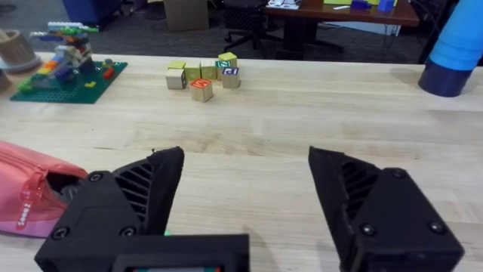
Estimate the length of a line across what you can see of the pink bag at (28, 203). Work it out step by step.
True size: about 8.6 cm
Edges: (19, 233), (44, 155)
Apparent size = sqrt((44 - 19)^2 + (233 - 155)^2) = 82 px
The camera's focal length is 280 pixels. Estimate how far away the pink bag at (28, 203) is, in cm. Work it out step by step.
Distance from the camera = focal length * true size / apparent size = 280 * 8.6 / 82 = 29.4 cm
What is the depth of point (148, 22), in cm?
340.8
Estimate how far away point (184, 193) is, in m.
0.352
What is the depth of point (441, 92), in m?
0.519
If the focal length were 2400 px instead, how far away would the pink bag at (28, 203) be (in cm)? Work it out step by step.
Distance from the camera = focal length * true size / apparent size = 2400 * 8.6 / 82 = 251.7 cm
